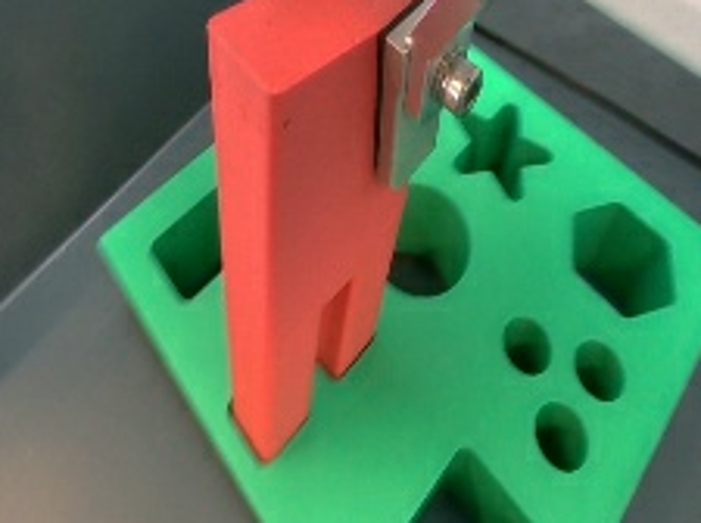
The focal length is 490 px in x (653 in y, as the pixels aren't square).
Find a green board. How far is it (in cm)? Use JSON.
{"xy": [553, 312], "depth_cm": 22.6}
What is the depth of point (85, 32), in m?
0.276
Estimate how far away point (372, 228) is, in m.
0.155
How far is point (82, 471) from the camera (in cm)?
23.7
